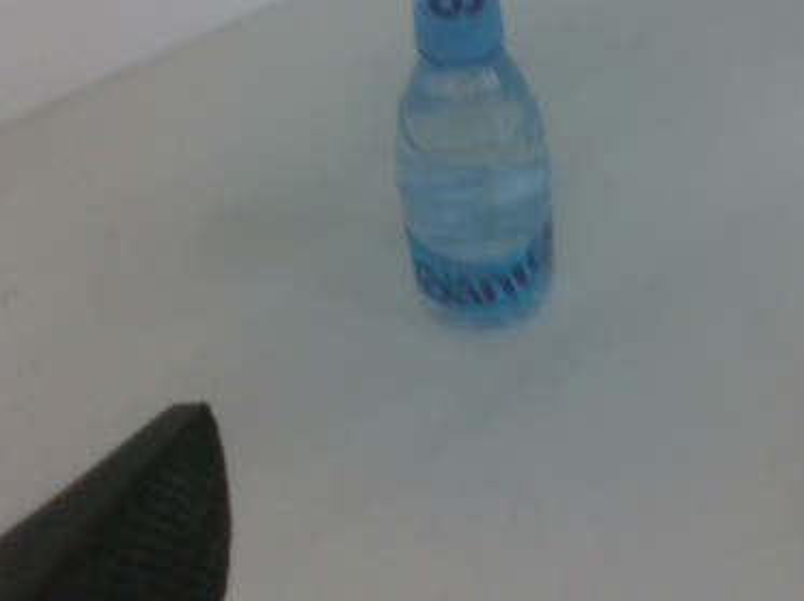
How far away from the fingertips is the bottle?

223 millimeters

